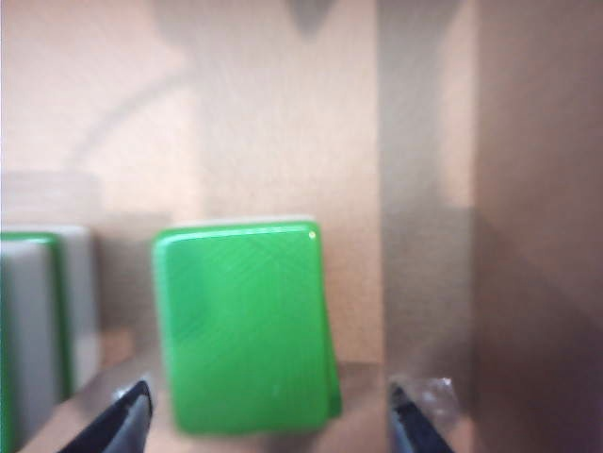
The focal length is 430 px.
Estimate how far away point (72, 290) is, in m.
0.10
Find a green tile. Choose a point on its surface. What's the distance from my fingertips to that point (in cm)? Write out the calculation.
Where the fingertips would meet: at (267, 399), depth ~ 9.5 cm
Green tile: at (246, 325), depth ~ 7.9 cm
Forward = object depth - fingertip depth = 7.9 - 9.5 = -1.6 cm
Right of the fingertips ~ -0.2 cm
Down from the fingertips ~ -2.0 cm
Total distance = sqrt(forward**2 + right**2 + down**2) = sqrt((-1.6)**2 + (-0.2)**2 + (-2.0)**2) = 2.6 cm
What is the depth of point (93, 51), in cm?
11.0
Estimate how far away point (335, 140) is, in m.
0.12
